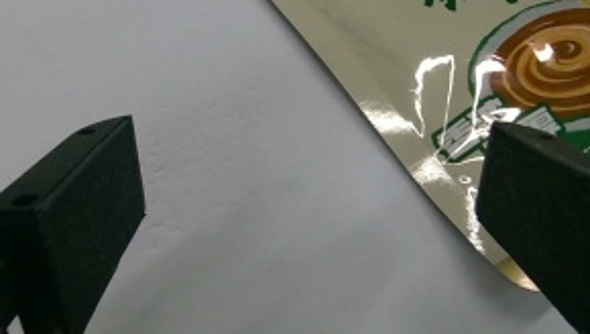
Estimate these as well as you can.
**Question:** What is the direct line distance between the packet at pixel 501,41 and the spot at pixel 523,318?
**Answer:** 8.2cm.

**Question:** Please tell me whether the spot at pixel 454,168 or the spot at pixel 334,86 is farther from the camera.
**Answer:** The spot at pixel 334,86.

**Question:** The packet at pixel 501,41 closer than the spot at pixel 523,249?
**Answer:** No.

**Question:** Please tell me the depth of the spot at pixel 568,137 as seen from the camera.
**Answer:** 12.3cm.

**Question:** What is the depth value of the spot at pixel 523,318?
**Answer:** 11.0cm.

